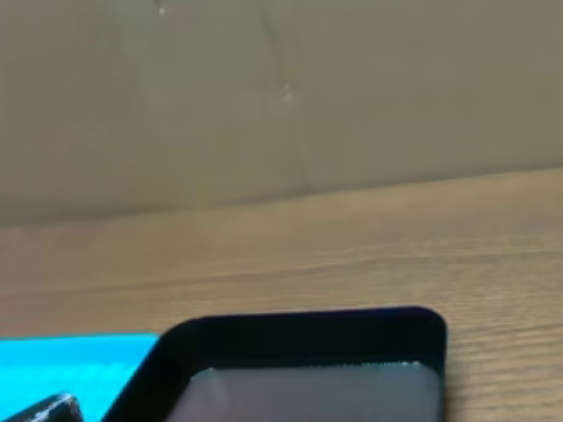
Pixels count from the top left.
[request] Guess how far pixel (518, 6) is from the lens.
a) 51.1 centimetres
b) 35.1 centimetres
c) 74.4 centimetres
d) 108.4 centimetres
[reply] a)
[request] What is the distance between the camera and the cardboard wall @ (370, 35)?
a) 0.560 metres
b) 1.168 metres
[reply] a)
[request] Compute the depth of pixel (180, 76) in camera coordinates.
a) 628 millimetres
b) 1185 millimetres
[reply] a)
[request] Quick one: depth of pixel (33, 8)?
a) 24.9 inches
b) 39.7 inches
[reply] a)
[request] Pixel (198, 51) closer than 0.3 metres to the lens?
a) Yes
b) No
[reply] b)
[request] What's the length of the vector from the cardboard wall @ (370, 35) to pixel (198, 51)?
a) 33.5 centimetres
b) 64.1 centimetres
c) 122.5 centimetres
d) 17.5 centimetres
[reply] d)
